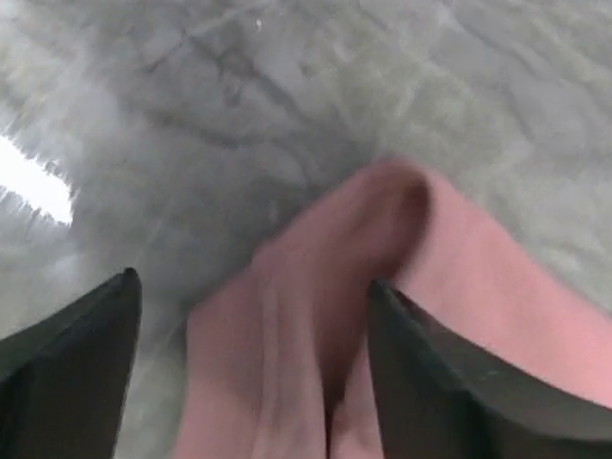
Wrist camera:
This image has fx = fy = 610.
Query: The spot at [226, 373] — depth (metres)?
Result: 0.168
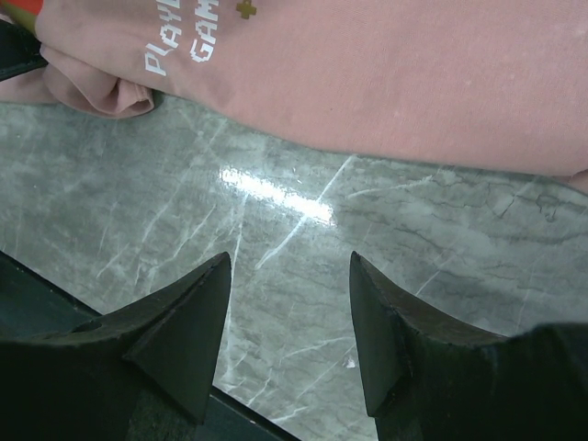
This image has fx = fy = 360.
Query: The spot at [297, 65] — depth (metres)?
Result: 0.200
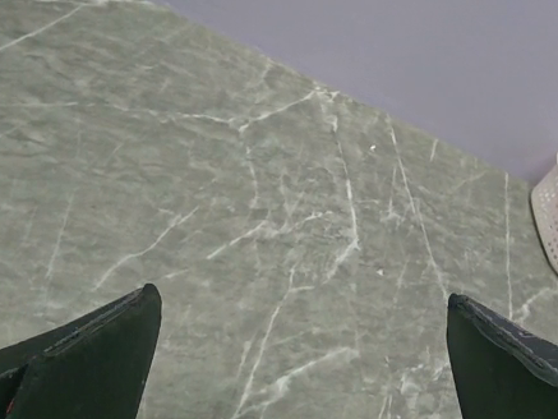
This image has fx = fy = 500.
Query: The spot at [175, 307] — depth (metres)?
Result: 0.417
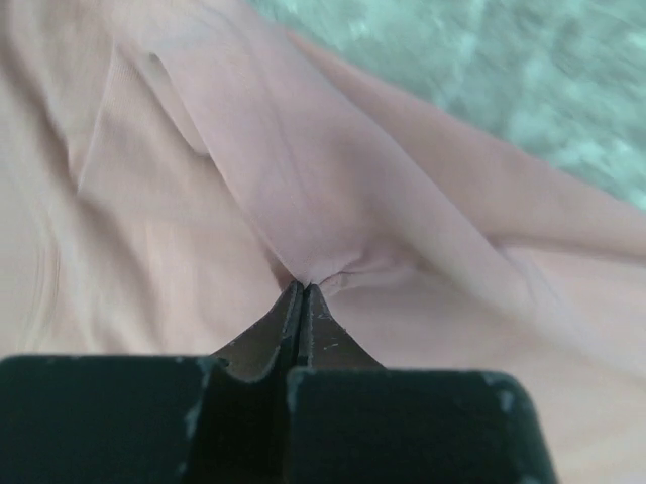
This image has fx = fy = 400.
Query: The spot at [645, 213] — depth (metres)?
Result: 0.192
